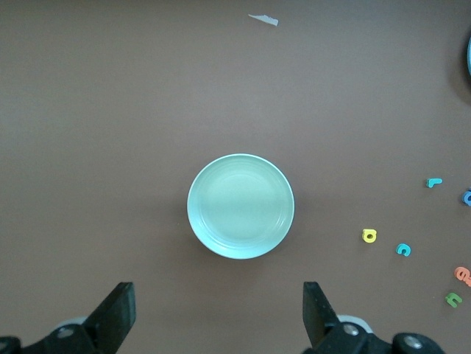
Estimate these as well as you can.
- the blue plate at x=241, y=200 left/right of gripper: right
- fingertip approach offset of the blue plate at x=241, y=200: 38 cm
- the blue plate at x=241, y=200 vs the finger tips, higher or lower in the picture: higher
